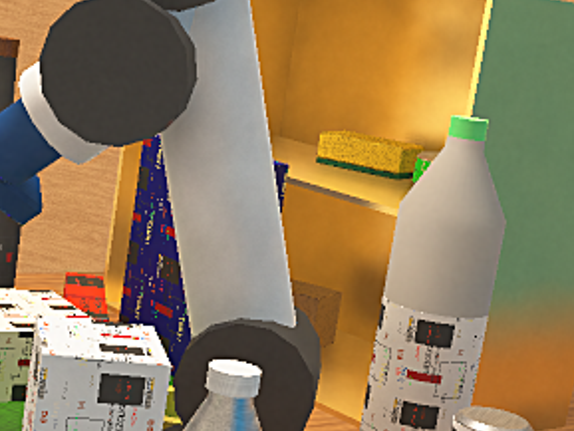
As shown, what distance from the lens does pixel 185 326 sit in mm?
1364

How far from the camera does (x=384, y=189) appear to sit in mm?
1409

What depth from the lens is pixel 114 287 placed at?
1624 millimetres

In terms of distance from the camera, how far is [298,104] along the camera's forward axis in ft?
5.652

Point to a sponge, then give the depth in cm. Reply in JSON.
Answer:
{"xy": [368, 153], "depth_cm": 151.2}

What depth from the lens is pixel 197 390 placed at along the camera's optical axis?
1.032 metres

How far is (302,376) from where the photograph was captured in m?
1.024

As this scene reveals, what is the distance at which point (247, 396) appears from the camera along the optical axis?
783 millimetres

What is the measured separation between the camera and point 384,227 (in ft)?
5.312

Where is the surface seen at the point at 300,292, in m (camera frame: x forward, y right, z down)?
(1.551, 0.015, 0.086)
